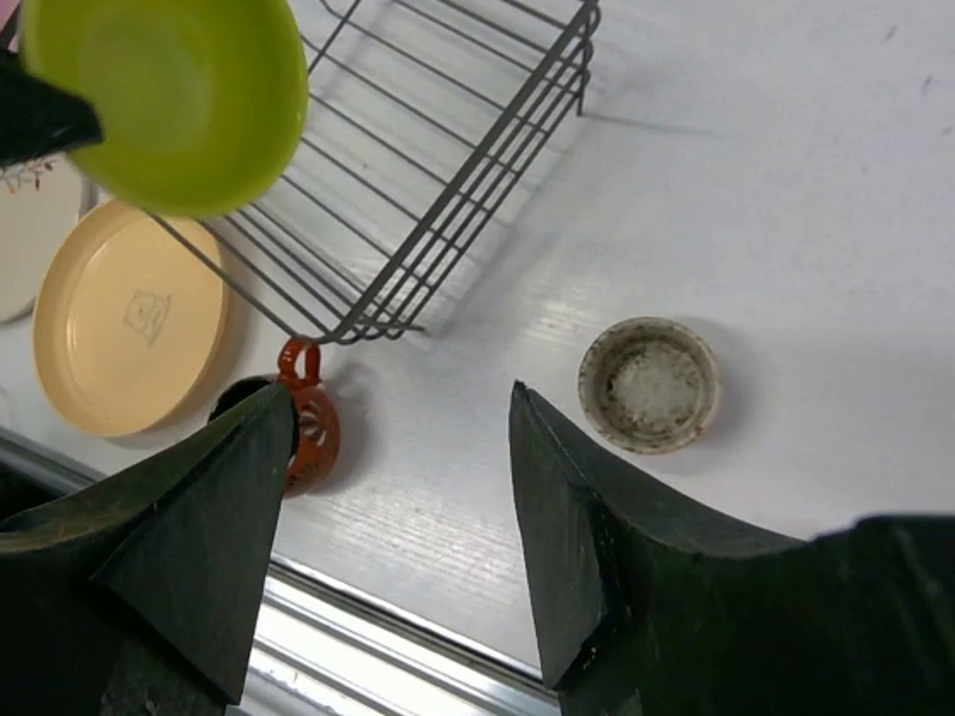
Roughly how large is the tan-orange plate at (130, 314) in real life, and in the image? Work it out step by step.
Real span ~ 16.4 cm
Edge pixels: (52, 402), (186, 251)
Apparent span = sqrt((186 - 52)**2 + (402 - 251)**2) = 202 px
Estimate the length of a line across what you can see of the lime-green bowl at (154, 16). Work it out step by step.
Real span ~ 10.0 cm
Edge pixels: (26, 64), (305, 64)
Apparent span = 305 - 26 = 279 px
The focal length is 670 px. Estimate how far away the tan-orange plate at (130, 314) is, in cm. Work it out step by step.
Depth = focal length * real span / apparent span = 670 * 16.4 / 202 = 54.4 cm
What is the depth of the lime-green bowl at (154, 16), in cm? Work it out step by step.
Depth = focal length * real span / apparent span = 670 * 10.0 / 279 = 24.0 cm
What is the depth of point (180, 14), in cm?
25.6
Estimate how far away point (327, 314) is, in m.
0.484
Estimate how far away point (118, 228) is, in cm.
56.8
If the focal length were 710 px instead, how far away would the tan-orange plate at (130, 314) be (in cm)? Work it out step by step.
Depth = focal length * real span / apparent span = 710 * 16.4 / 202 = 57.6 cm
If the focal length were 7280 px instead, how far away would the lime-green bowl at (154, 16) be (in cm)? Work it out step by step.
Depth = focal length * real span / apparent span = 7280 * 10.0 / 279 = 260.9 cm
